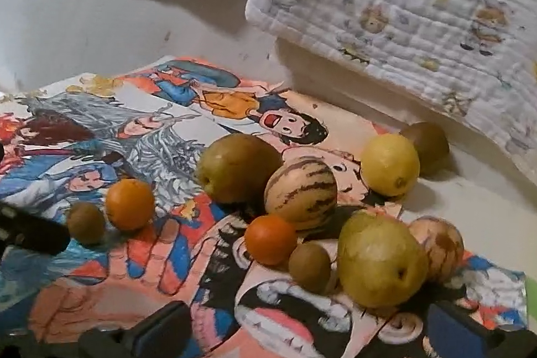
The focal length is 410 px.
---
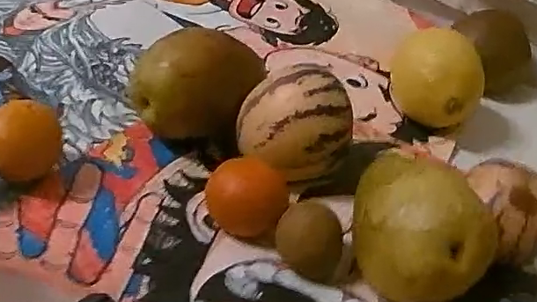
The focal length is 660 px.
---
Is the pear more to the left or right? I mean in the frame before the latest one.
Right.
